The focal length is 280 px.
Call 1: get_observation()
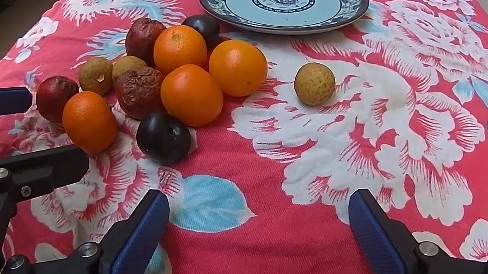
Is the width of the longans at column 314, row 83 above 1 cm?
Yes

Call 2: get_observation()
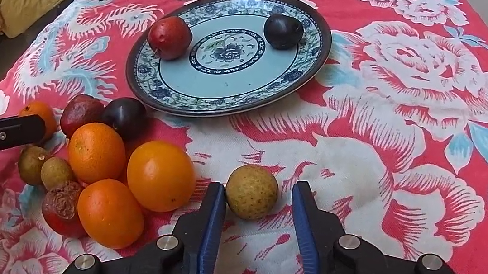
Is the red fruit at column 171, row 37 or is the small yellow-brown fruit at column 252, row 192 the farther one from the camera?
The red fruit

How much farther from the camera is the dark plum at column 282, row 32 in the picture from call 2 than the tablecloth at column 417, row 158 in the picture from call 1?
4.6 cm

